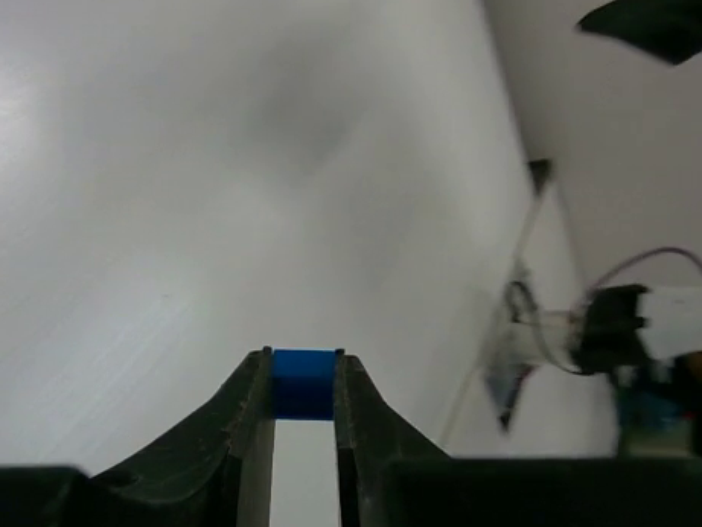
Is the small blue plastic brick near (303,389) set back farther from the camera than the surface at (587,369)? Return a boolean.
false
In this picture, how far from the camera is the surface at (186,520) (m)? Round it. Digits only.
0.05
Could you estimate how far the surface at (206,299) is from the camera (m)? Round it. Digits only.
0.35
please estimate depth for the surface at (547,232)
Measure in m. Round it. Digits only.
0.89
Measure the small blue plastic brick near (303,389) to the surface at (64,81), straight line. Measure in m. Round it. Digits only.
0.23
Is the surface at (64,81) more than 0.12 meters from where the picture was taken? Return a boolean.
true
